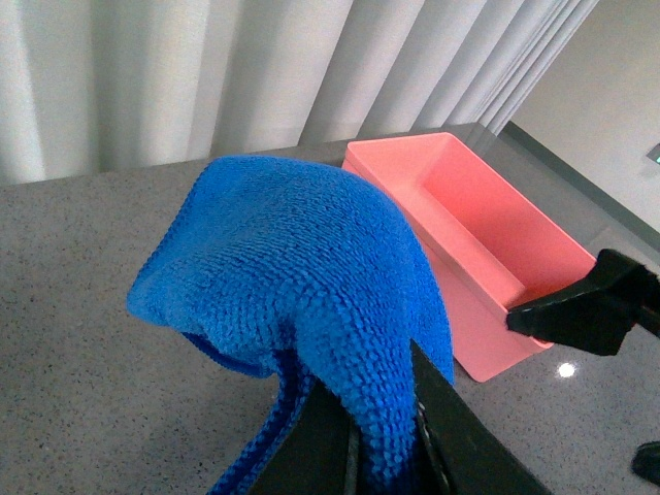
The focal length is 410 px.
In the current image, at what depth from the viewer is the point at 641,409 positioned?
0.551 metres

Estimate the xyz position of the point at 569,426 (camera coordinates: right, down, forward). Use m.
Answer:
(0.285, 0.205, 0.484)

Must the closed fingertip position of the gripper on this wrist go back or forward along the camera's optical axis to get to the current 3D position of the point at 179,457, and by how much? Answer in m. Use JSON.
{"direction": "forward", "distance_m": 0.212}

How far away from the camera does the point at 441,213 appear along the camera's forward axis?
2.398ft

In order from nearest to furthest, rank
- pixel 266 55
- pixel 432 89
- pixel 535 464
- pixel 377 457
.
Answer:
1. pixel 377 457
2. pixel 535 464
3. pixel 266 55
4. pixel 432 89

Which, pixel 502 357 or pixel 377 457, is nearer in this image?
pixel 377 457

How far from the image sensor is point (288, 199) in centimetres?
11.6

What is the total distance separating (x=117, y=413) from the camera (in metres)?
0.319

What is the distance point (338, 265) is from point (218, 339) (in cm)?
2.9

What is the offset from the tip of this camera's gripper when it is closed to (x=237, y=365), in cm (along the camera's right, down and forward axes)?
(-3.6, 1.1, 1.8)

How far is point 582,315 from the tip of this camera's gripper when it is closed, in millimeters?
216

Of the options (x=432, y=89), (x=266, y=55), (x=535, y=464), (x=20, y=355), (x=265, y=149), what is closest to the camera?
(x=20, y=355)

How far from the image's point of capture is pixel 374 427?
6.6 centimetres

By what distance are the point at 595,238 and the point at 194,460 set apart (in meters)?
0.909

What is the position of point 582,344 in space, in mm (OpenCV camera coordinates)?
(163, 59, 264)

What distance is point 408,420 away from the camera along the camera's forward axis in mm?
69

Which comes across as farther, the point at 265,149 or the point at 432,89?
the point at 432,89

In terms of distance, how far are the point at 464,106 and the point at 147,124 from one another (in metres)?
0.822

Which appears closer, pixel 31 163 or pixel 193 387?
pixel 193 387

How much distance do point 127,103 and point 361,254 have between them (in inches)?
20.39

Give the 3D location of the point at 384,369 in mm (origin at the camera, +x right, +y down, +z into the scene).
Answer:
(9, 20, 70)

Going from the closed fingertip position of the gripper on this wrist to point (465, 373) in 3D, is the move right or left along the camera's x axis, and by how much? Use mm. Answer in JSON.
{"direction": "right", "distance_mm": 152}

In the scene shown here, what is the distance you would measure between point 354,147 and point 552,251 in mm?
336

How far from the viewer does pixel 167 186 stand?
523 millimetres

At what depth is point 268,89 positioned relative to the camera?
0.582 metres

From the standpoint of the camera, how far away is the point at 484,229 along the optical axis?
690 millimetres

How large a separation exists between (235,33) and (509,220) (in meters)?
0.484
